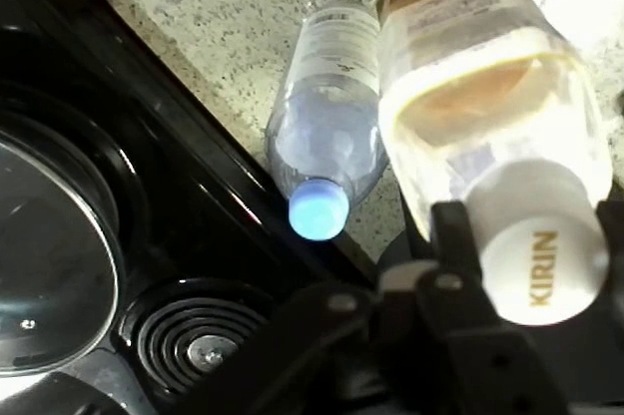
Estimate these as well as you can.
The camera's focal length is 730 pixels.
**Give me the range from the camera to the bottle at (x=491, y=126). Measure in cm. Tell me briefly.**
The bottle at (x=491, y=126) is at a depth of 18.5 cm.

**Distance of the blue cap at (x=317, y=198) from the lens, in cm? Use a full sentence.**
The camera sees the blue cap at (x=317, y=198) at a depth of 39.1 cm.

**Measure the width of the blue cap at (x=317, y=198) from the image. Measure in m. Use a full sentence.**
The breadth of the blue cap at (x=317, y=198) is about 0.032 m.

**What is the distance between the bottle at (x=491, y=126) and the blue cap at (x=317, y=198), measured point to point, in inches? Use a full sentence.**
Measured point to point, the bottle at (x=491, y=126) and the blue cap at (x=317, y=198) are 8.6 in apart.

